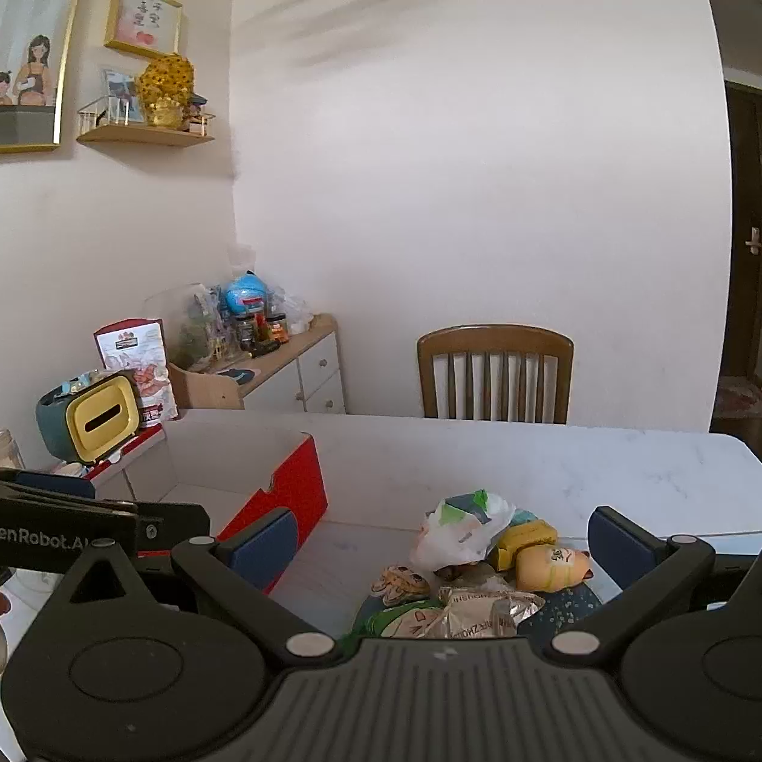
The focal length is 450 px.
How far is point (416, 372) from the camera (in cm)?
144.7
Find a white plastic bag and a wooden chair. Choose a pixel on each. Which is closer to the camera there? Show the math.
White plastic bag: at (462, 530), depth ≈ 39.6 cm
Wooden chair: at (497, 375), depth ≈ 132.4 cm
Comparison: 39.6 < 132.4
Closer to the camera: white plastic bag
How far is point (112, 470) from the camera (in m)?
0.482
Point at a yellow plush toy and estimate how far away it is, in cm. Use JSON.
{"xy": [551, 565], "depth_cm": 39.9}
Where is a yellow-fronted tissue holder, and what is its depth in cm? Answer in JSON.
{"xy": [101, 416], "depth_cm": 66.4}
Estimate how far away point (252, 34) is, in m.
1.056
